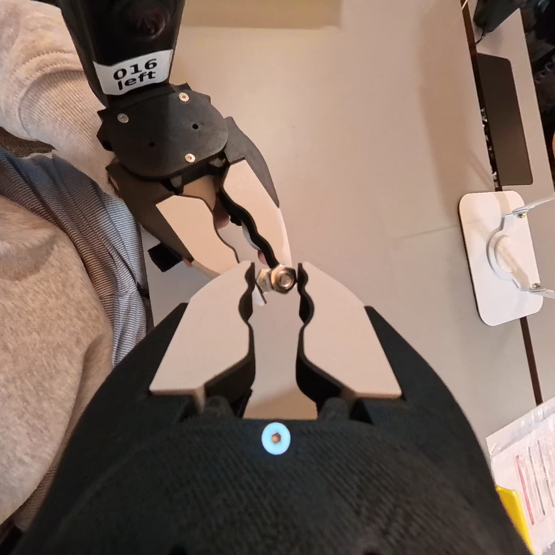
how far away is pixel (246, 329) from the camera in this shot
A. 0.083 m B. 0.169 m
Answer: A. 0.083 m
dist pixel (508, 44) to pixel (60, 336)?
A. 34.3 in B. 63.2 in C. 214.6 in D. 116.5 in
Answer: A. 34.3 in
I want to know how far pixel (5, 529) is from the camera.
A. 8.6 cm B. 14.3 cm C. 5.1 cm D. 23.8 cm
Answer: D. 23.8 cm
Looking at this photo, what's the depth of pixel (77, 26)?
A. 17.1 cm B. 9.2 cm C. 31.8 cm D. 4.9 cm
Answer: B. 9.2 cm
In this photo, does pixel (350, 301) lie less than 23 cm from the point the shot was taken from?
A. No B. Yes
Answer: B. Yes
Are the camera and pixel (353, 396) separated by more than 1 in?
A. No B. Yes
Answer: B. Yes
